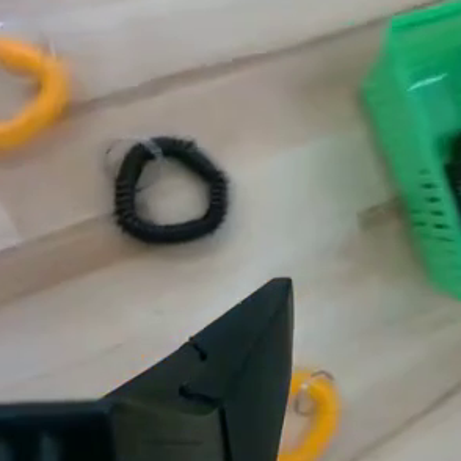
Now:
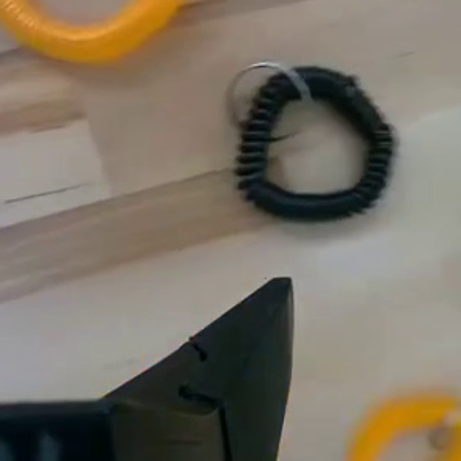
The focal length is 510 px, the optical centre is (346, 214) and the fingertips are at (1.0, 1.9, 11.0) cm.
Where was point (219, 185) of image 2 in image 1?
[103, 225]
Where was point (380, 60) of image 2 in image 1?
[210, 128]
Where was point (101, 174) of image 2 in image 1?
[10, 227]
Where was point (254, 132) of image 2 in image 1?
[124, 182]
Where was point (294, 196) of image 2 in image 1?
[161, 227]
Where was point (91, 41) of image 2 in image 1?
out of view
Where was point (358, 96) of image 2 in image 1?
[196, 152]
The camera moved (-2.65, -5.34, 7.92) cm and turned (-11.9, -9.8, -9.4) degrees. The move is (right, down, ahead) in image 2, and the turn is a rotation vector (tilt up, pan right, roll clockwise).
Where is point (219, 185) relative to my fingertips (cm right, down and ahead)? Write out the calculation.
Match in image 1: (103, 225)
Lens distortion: small
Corrected for the turn = (103, 225) rotated by (11.9, 9.8, 9.4) degrees = (208, 89)
Parallax in y = 89 - 185 = -96 px
Pixels from centre = 89 - 214 = -125 px
Depth = (focal length * move down - pixels from centre * move ahead) / parallax = (510 * (-5.34) - (-125) * 7.92) / (-96) = (-2723.4 - (-990)) / (-96) = -1733.4 / (-96) = 18.1 cm
Right of the camera = (x - centre x) * depth / focal length = (219 - 346) * 18.1 / 510 = -4.5 cm
Down from the camera = (y - centre y) * depth / focal length = (185 - 214) * 18.1 / 510 = -1.0 cm
Offset = (right, down, depth) - fingertips = (-4.5, -1.0, 18.1) - (1.0, 1.9, 11.0) = (-5.5, -2.9, 7.1) cm
Between the fingers? no
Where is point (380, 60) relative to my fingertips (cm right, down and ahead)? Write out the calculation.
Match in image 1: (210, 128)
Lens distortion: small
Corrected for the turn = (210, 128) rotated by (11.9, 9.8, 9.4) degrees = (320, 3)
Parallax in x = 320 - 380 = -60 px
Pixels from centre = 320 - 346 = -26 px
Depth = (focal length * move right - pixels from centre * move ahead) / parallax = (510 * (-2.65) - (-26) * 7.92) / (-60) = (-1351.5 - (-205.92)) / (-60) = -1145.58 / (-60) = 19.1 cm
Right of the camera = (x - centre x) * depth / focal length = (380 - 346) * 19.1 / 510 = 1.3 cm
Down from the camera = (y - centre y) * depth / focal length = (60 - 214) * 19.1 / 510 = -5.8 cm
Offset = (right, down, depth) - fingertips = (1.3, -5.8, 19.1) - (1.0, 1.9, 11.0) = (0.3, -7.7, 8.1) cm
Between the fingers? no
